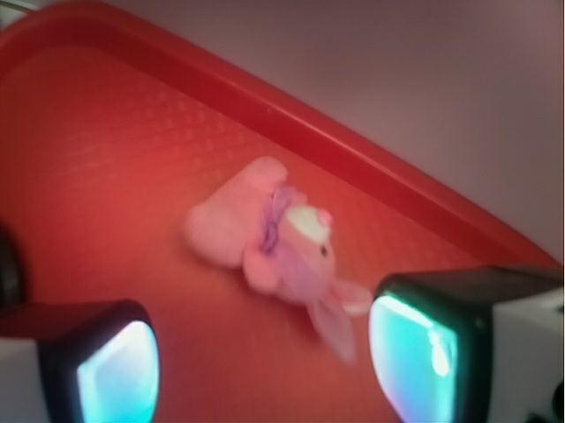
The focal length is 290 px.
[request] Point 436,216 is it farther from camera than point 373,401?
[reply] Yes
[request] Checking: how far is point 148,43 from my camera right now? (in meters) Just the number.
[reply] 0.139
[request] Need depth of point 185,117 from the camera. (in meters) Just the number.
[reply] 0.144
